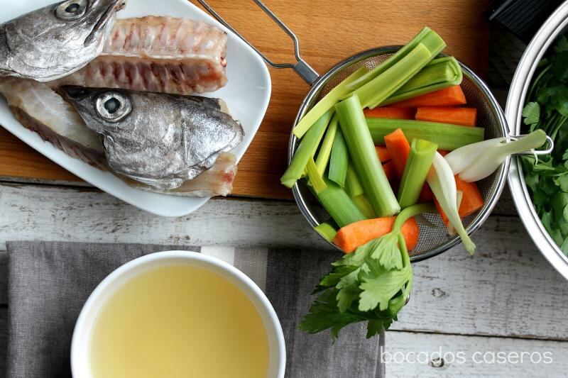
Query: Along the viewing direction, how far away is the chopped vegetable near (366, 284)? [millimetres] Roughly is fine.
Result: 676
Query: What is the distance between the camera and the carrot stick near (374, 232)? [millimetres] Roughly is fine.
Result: 741
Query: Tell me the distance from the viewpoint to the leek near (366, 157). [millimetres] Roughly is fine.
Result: 746
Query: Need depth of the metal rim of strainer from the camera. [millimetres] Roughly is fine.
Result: 755
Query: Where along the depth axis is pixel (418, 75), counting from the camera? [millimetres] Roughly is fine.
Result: 756
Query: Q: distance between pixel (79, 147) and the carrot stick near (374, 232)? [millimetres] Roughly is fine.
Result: 256
